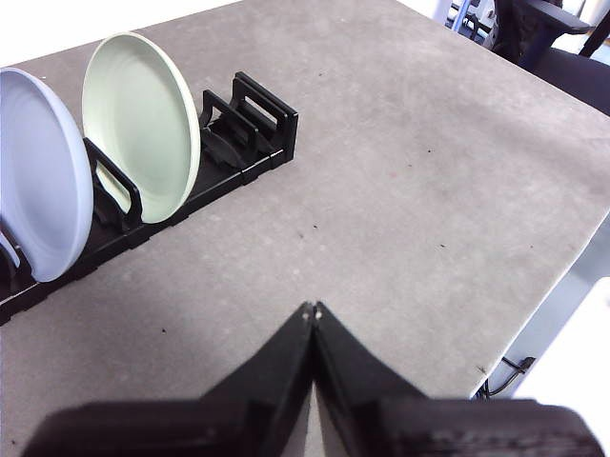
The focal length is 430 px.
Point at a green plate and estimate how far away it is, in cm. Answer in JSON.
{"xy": [143, 125], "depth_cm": 48.3}
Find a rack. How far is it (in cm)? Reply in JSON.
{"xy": [237, 132], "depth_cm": 60.0}
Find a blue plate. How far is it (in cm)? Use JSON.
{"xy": [38, 186], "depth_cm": 44.1}
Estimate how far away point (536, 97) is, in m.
0.814
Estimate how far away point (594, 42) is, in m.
1.678
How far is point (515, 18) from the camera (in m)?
1.410
